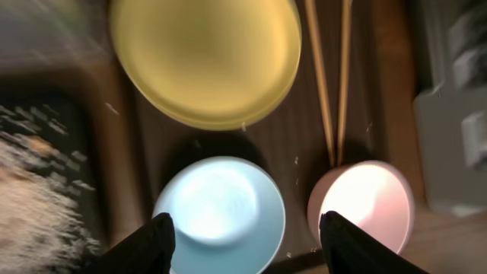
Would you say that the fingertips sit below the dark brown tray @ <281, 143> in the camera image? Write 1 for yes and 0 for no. 1
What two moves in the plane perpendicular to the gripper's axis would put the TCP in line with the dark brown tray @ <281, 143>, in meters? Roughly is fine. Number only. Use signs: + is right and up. 0.04, -0.06
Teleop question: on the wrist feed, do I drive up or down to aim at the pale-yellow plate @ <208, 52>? up
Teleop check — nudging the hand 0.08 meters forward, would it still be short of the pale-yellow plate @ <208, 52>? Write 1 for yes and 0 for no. 1
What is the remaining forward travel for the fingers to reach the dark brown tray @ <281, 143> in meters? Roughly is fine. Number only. 0.19
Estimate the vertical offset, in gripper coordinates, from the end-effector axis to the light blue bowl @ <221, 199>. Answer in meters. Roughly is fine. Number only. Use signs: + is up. -0.10
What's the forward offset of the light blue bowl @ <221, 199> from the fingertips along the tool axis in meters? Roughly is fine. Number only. 0.14
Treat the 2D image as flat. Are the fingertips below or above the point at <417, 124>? below
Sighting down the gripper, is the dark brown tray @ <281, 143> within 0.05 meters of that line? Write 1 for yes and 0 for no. 0
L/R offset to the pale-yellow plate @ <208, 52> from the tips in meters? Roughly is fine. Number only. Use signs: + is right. -0.04
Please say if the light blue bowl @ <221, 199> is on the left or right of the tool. left
